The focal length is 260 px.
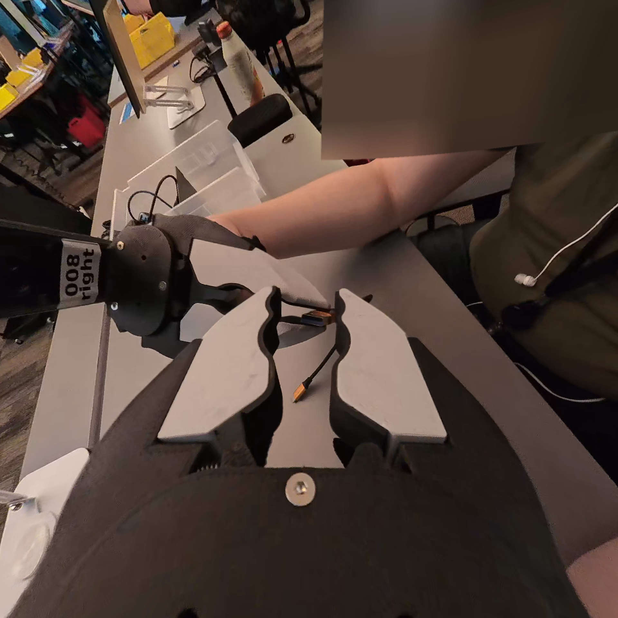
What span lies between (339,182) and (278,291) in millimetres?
248

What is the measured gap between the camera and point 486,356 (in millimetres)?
281

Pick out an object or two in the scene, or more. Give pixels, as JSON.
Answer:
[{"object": "grey table", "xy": [418, 334]}, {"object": "black cable", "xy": [153, 203]}]

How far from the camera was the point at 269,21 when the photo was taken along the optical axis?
1.547 meters

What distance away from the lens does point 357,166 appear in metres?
0.332

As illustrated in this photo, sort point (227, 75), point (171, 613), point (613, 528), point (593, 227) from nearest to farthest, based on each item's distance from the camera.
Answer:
point (171, 613) < point (613, 528) < point (593, 227) < point (227, 75)

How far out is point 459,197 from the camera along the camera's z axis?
0.500m

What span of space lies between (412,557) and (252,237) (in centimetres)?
18.2

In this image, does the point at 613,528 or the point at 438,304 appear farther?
the point at 438,304

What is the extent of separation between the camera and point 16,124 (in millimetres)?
3023

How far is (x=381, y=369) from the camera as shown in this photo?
81mm

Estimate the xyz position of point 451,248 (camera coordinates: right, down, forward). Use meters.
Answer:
(0.267, -0.113, 0.485)

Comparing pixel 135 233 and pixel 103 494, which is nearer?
pixel 103 494

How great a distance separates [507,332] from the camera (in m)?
0.356

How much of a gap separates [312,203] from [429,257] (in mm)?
300

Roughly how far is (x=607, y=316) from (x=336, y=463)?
0.305 metres

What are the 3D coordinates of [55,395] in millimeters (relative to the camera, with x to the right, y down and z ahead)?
(-498, 171, 510)

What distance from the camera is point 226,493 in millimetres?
49
